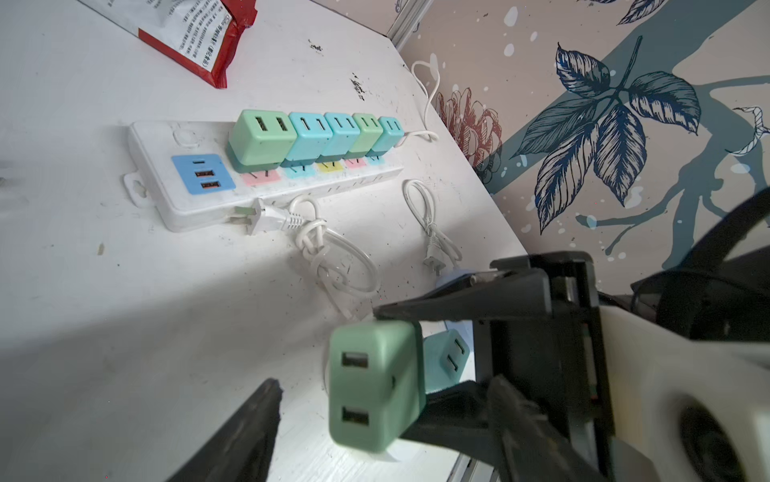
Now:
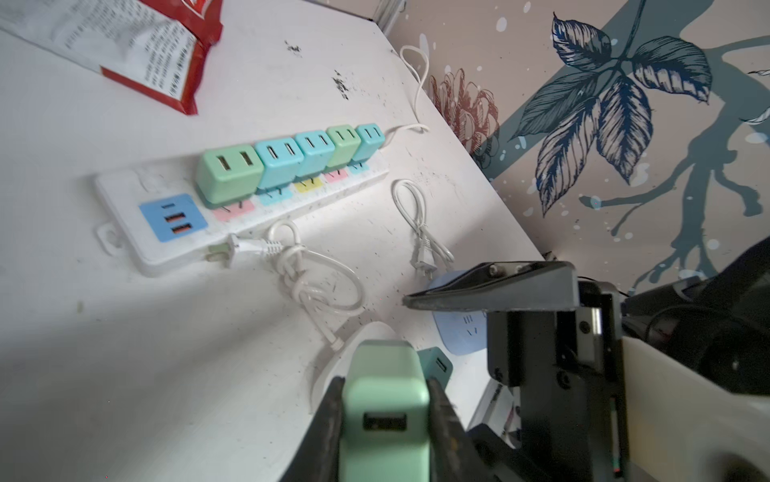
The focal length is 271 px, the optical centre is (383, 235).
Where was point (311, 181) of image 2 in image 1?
[332, 164]
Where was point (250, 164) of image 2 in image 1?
[285, 130]
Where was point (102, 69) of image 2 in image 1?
[140, 31]
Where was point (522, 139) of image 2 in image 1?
[524, 157]
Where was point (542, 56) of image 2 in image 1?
[545, 81]
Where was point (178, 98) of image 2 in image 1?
[209, 70]
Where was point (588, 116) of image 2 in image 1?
[587, 139]
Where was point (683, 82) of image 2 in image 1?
[675, 113]
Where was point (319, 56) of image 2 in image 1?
[339, 58]
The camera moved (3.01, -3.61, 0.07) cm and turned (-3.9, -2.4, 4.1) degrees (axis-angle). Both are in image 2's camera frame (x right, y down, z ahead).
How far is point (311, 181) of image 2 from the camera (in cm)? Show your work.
In image 1: (332, 164)
Lens distortion: small
Corrected for the turn = (332, 164) rotated by (3.9, 2.4, -4.1) degrees = (337, 148)
Parallax in y = 148 - 181 = -33 px
Pixels from centre = 148 - 235 = -87 px
Depth = (focal length * move down - pixels from centre * move ahead) / parallax = (271 * (-3.61) - (-87) * 0.07) / (-33) = (-978.31 - (-6.09)) / (-33) = -972.22 / (-33) = 29.5 cm
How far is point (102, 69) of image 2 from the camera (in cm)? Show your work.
In image 1: (140, 31)
Lens distortion: small, but non-square pixels can throw off triangulation
Estimated depth ≈ 25.4 cm
